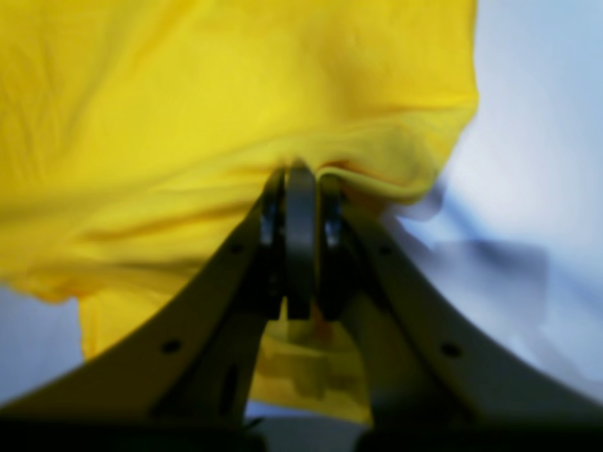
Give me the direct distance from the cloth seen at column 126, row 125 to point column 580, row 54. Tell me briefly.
Roughly 0.190 m in a straight line.
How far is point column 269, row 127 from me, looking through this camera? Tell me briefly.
About 0.147 m.
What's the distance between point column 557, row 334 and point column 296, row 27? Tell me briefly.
I'd say 0.171 m.
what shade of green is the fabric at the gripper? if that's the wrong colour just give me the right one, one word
Yellow
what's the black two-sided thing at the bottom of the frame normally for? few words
gripping and holding objects
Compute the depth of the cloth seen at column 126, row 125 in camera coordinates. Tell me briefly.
Roughly 0.162 m.
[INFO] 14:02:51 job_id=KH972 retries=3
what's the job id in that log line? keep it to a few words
job id is KH972
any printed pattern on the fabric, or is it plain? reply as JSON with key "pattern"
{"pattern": "plain"}
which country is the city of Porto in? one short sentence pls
Porto is in Portugal.
